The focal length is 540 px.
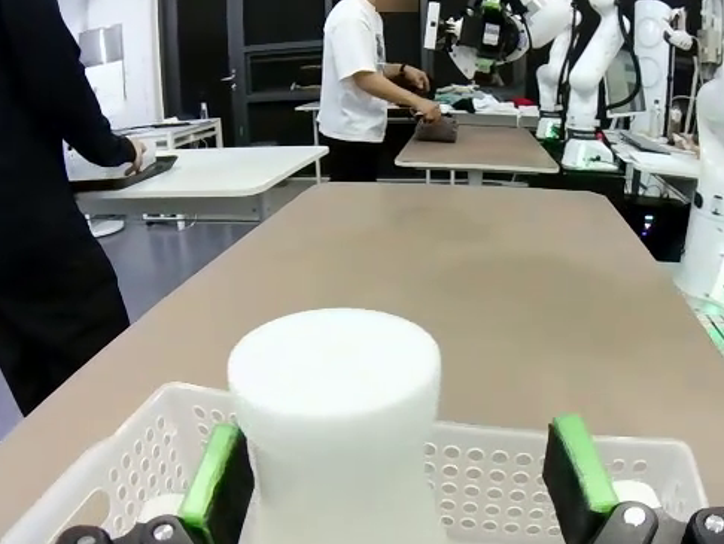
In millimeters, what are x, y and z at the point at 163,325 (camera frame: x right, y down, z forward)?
(-201, 53, 516)

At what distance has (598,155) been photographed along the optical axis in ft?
6.080

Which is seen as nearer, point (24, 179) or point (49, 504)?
point (49, 504)

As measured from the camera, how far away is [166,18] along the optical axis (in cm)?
483.4

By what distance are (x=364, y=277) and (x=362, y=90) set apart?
1.582m

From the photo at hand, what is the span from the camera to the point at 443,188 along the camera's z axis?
40.77 inches

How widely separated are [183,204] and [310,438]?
116.1 centimetres

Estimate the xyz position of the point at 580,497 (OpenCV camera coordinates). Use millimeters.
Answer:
(47, 49, 103)

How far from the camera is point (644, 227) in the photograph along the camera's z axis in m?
2.610

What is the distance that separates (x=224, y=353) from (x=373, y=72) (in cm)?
172.6

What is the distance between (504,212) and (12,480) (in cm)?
78.9

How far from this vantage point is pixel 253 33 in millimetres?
4750

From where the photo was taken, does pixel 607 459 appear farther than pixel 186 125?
No

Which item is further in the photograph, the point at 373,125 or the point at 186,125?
the point at 186,125

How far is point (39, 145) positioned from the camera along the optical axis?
3.019 feet

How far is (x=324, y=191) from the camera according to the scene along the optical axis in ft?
3.424

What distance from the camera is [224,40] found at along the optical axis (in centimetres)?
482.6

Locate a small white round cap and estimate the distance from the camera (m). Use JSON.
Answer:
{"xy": [635, 495], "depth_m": 0.098}
